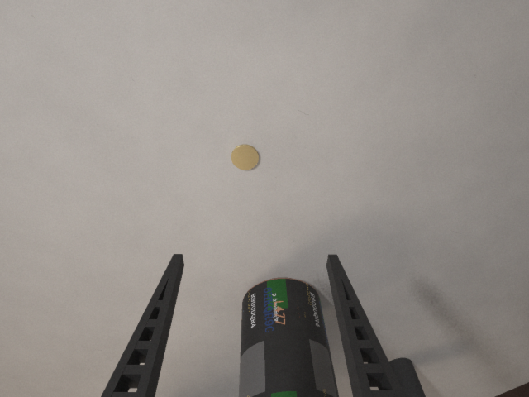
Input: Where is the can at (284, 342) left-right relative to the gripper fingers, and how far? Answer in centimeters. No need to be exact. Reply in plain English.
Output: I need to move sideways to line up with the can at (284, 342), and the move is 2 cm to the right.
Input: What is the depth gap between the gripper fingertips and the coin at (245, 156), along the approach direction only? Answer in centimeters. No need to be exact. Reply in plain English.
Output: The forward distance from the fingertips along the gripper's axis to the coin at (245, 156) is 10 cm.
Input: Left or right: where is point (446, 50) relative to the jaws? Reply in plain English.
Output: Compared with the jaws, point (446, 50) is off to the right.
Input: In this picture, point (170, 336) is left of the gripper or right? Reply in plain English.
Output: Compared with the jaws, point (170, 336) is off to the left.
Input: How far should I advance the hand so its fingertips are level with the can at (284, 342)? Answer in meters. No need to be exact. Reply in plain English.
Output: Projected onto the approach axis, the distance from the fingertips to the can at (284, 342) comes to 0.03 m.
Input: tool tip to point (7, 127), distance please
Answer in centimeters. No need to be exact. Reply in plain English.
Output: The distance separating point (7, 127) from the fingertips is 19 cm.
